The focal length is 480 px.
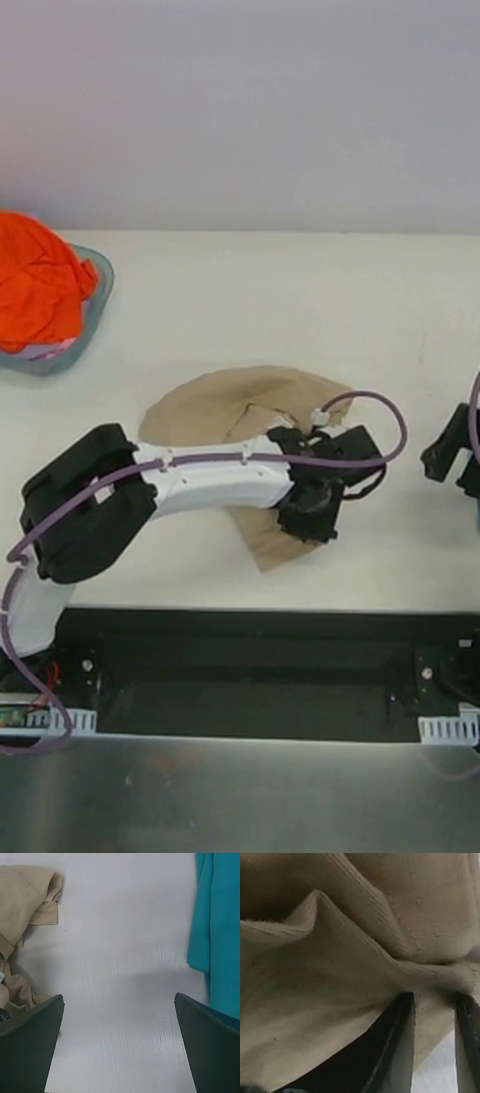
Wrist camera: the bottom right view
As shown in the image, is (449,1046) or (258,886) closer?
(258,886)

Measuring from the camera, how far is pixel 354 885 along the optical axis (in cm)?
11.3

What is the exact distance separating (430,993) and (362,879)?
0.143 feet

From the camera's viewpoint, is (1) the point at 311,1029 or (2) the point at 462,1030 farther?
(1) the point at 311,1029

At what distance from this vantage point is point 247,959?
0.125 metres

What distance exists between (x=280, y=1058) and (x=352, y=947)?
0.163 feet

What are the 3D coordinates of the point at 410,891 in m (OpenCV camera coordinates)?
(0.012, -0.020, 0.117)

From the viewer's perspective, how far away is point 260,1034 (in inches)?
5.77

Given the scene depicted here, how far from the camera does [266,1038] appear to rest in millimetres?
148

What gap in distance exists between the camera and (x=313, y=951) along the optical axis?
126 mm

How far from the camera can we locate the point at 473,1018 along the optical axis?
0.115m

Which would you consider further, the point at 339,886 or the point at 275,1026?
the point at 275,1026

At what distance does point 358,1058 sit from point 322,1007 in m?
0.050

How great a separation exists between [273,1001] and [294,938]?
2.8 centimetres

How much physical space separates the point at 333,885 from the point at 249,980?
0.120 feet

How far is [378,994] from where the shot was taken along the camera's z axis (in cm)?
13.9

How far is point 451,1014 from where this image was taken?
148mm

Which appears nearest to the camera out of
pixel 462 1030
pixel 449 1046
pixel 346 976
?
pixel 462 1030

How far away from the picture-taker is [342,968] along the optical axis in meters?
0.130

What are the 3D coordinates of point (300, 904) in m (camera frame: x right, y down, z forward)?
(-0.014, -0.016, 0.117)

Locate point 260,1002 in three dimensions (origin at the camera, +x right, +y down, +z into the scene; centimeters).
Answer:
(-2.7, 0.8, 13.9)

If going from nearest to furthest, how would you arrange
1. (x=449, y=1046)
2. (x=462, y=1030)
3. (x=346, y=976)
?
(x=462, y=1030) < (x=346, y=976) < (x=449, y=1046)

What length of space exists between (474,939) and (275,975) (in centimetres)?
5.4
